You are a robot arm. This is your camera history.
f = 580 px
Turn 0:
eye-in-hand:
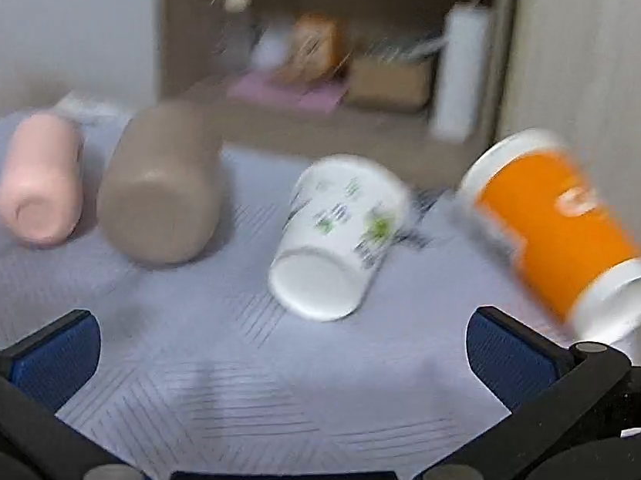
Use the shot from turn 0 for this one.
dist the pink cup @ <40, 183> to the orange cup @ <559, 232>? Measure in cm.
32.1
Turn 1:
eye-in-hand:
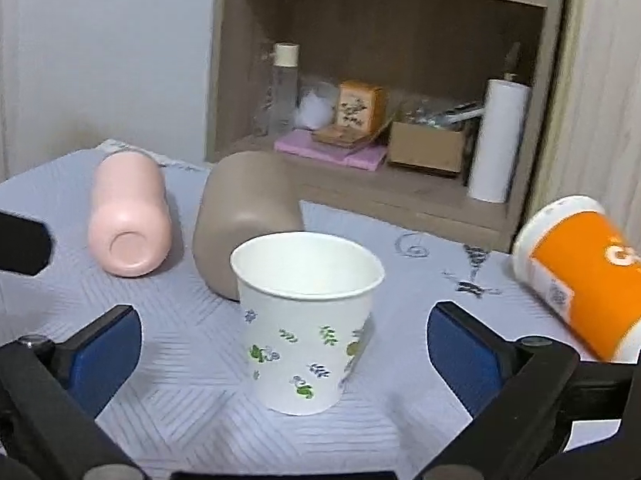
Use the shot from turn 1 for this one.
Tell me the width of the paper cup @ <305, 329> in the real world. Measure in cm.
6.5
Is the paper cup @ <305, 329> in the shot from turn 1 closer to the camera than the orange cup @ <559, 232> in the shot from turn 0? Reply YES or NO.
YES.
